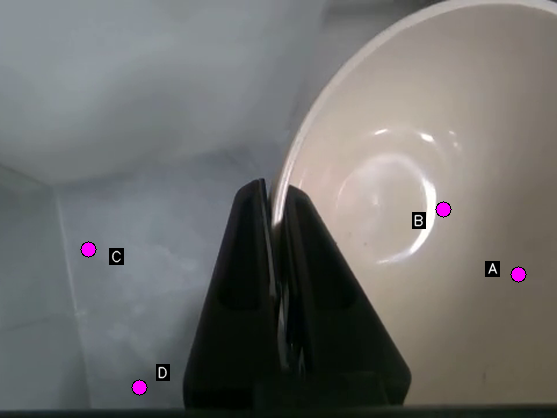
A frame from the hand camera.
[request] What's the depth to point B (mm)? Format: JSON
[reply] {"result_mm": 192}
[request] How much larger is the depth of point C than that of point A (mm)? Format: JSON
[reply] {"result_mm": 498}
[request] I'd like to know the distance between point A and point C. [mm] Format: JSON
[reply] {"result_mm": 684}
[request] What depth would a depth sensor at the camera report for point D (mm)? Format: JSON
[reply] {"result_mm": 658}
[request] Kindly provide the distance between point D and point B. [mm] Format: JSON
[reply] {"result_mm": 655}
